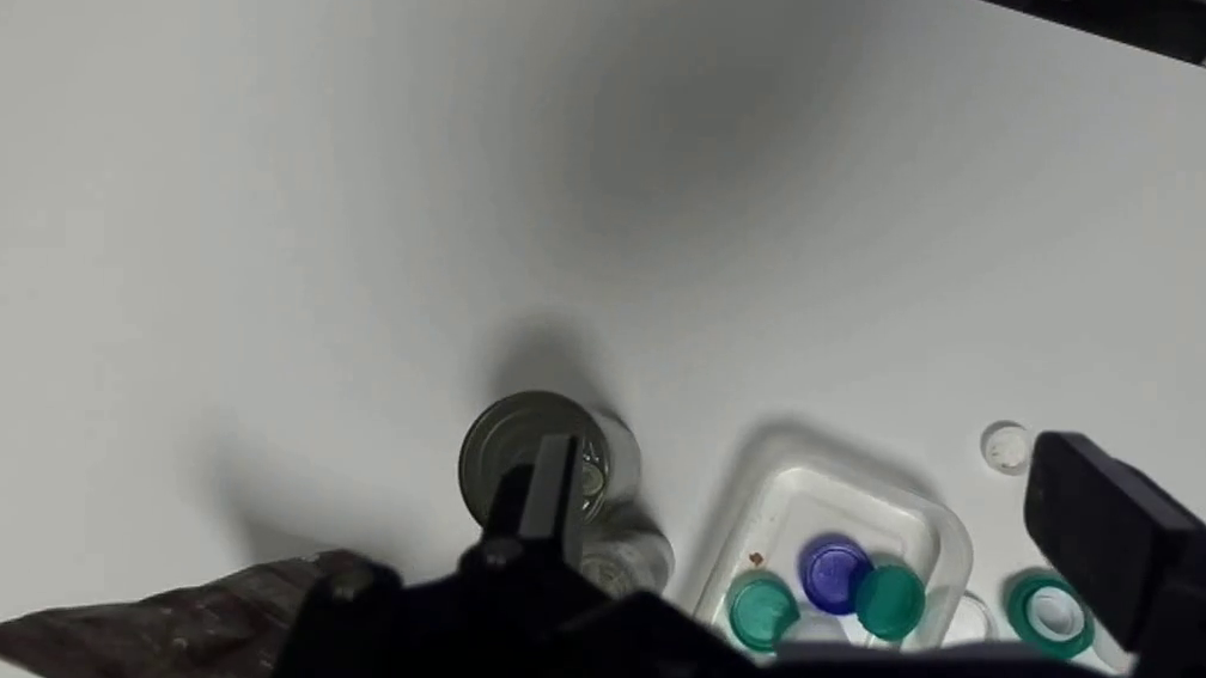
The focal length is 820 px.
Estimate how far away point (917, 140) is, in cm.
49.0
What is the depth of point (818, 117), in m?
0.500
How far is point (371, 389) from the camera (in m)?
0.520
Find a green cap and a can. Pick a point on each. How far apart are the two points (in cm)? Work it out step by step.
Green cap: at (890, 594), depth ≈ 44.7 cm
Can: at (534, 415), depth ≈ 39.0 cm
Offset across the image ≈ 21.2 cm
Depth offset = 44.7 - 39.0 = 5.7 cm
Straight-line distance = sqrt(offset across the image^2 + depth offset^2) = sqrt(21.2^2 + 5.7^2) = 22.0 cm
